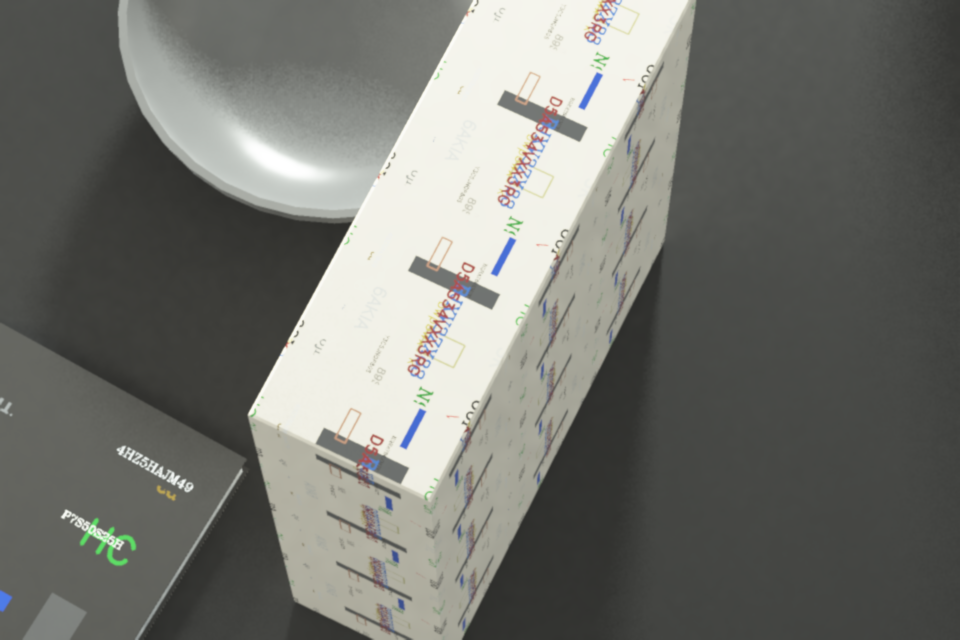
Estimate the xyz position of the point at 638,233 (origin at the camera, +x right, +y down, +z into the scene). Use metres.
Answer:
(0.052, -0.029, 1.044)

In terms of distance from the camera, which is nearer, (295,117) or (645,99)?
(645,99)

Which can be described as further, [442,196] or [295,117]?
[295,117]

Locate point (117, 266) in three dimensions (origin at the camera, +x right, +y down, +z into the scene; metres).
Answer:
(-0.129, -0.019, 1.120)

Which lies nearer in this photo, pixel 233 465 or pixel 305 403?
pixel 305 403

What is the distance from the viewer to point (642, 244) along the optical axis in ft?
3.501

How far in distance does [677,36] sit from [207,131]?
24.7cm

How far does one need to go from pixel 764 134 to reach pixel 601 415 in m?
0.122

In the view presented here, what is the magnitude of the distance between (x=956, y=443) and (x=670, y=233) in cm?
12.5

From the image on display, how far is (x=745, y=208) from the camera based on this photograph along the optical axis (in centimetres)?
112.6

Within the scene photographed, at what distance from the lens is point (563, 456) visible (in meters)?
1.095

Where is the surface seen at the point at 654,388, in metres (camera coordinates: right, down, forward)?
(0.061, 0.024, 1.103)

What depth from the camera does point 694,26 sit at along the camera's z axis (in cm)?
115.0

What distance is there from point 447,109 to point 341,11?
9.61 inches

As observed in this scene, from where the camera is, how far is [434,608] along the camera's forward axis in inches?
38.93

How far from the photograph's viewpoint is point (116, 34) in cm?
115.0

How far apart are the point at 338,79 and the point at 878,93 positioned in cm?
19.5

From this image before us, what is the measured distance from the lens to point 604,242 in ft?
3.203

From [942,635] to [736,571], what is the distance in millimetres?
73

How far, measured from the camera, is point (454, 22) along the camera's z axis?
1.146 metres

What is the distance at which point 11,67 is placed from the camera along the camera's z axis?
1146 mm
